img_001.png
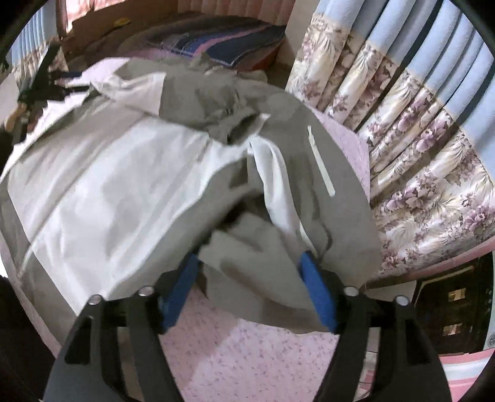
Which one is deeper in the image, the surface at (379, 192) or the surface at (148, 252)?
The surface at (379, 192).
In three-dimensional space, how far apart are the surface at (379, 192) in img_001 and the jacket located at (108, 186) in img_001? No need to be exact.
665 mm.
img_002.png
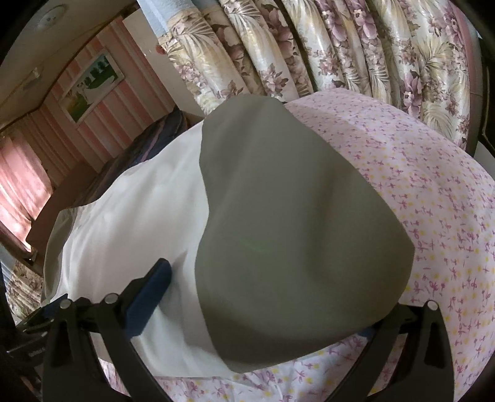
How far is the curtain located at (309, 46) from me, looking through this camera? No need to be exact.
252 mm.
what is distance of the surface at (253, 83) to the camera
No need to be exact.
287 mm.
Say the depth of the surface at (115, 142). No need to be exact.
2542 mm.
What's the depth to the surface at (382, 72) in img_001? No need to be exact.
263 mm.
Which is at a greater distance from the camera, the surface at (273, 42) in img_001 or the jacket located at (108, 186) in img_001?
The surface at (273, 42) in img_001.
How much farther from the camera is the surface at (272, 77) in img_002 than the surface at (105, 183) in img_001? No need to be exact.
54 mm.
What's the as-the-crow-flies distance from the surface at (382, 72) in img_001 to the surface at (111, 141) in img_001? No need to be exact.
562 mm.
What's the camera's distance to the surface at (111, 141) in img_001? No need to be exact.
252 mm.
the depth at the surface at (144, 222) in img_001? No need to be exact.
219 mm.
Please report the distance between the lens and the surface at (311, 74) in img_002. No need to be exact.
306 mm.
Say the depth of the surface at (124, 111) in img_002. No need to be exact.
2267 mm.
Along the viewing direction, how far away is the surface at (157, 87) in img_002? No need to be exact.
2212 mm.
